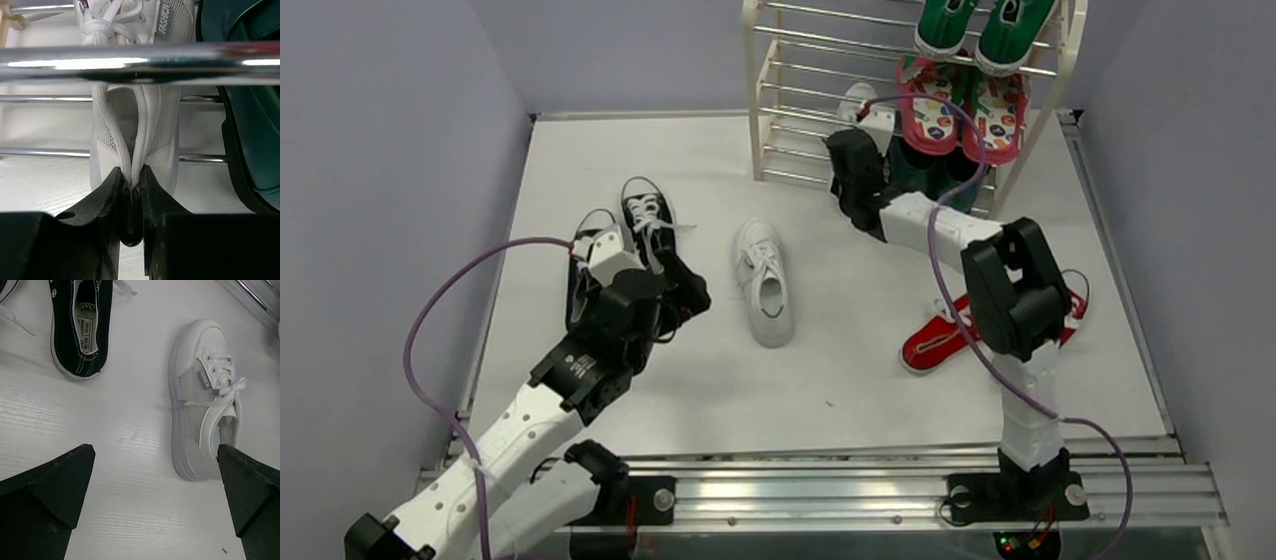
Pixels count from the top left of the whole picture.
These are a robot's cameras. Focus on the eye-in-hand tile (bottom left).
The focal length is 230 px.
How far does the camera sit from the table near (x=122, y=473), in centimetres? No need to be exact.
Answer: 30 cm from the camera.
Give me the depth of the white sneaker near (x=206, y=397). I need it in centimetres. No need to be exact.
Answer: Close to 29 cm.
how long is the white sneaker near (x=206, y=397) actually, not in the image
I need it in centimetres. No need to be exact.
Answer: It comes to about 23 cm.
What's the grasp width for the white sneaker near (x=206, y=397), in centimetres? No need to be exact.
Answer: It's about 10 cm across.
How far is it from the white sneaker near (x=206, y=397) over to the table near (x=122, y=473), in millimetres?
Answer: Roughly 147 mm.
